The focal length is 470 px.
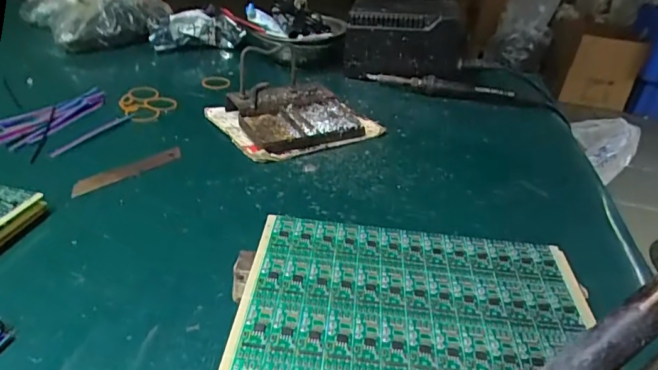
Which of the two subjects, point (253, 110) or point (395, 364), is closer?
point (395, 364)

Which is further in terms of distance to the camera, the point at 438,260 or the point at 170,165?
the point at 170,165

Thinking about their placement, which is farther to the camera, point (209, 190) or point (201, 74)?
point (201, 74)

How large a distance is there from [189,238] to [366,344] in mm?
170

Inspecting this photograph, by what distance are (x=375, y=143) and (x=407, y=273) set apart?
0.244m

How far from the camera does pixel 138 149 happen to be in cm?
42.3

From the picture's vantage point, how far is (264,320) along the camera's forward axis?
0.685 ft

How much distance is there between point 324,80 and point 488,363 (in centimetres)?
47.1

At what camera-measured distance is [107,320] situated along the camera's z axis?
0.258 metres

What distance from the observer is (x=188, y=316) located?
266 mm

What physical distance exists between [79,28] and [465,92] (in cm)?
49.5

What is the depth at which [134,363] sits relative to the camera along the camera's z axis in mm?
237

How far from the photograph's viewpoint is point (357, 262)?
0.809 feet

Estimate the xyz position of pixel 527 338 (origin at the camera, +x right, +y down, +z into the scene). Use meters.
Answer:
(0.090, 0.069, 0.213)

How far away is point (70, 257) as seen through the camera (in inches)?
11.76

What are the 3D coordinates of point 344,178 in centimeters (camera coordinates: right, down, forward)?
(1.3, -0.6, 41.3)

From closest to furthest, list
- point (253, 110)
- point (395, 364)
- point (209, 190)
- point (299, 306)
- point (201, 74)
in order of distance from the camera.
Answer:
1. point (395, 364)
2. point (299, 306)
3. point (209, 190)
4. point (253, 110)
5. point (201, 74)

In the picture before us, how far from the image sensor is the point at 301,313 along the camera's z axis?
21.5 cm

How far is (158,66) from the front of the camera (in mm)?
655

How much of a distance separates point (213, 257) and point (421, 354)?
0.160m

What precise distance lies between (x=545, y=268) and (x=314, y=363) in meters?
0.138

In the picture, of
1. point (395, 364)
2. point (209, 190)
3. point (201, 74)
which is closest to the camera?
point (395, 364)

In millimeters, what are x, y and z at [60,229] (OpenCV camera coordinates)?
(-183, 30, 322)
